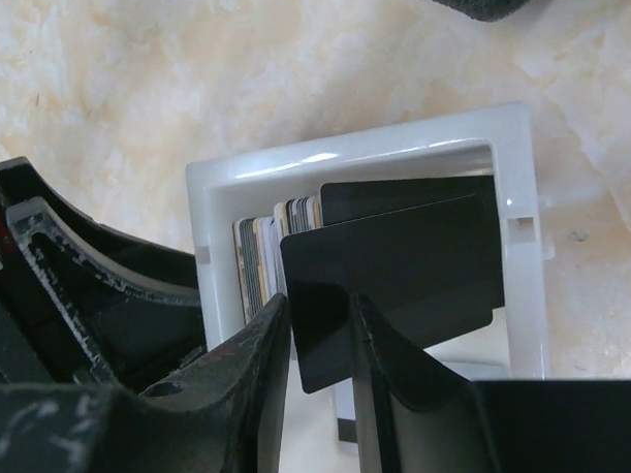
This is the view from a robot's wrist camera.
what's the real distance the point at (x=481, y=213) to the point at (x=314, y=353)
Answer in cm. Around 7.1 cm.
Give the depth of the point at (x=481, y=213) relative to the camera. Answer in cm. Around 14.6 cm.
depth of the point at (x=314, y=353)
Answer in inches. Around 5.5 in.
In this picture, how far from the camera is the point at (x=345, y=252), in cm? Around 13.7 cm.
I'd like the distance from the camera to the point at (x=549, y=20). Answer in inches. Around 7.0 in.
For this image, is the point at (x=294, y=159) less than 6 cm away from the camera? No.
